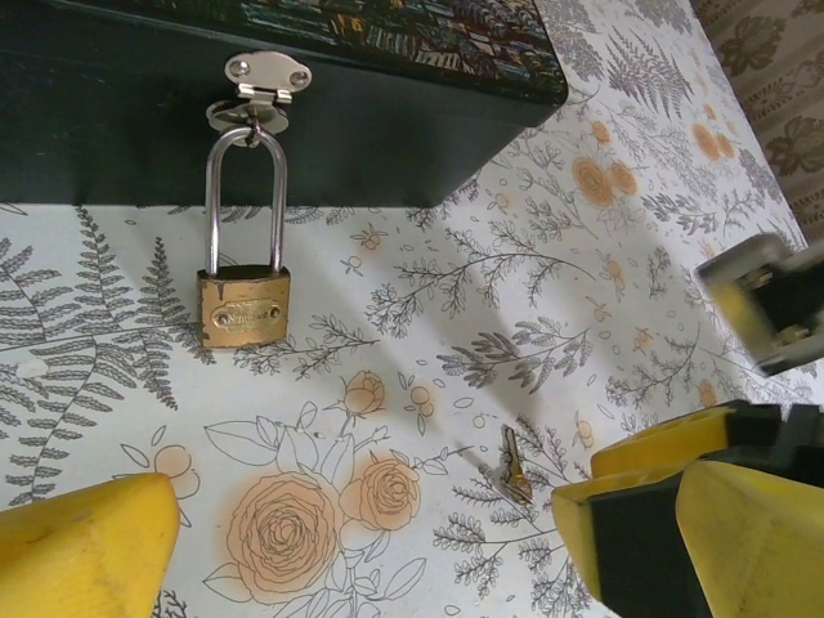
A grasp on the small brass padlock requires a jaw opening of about 23 millimetres.
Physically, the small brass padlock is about 71 millimetres in length.
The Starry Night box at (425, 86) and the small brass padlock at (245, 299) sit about 89 millimetres from each other.
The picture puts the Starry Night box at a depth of 156 millimetres.
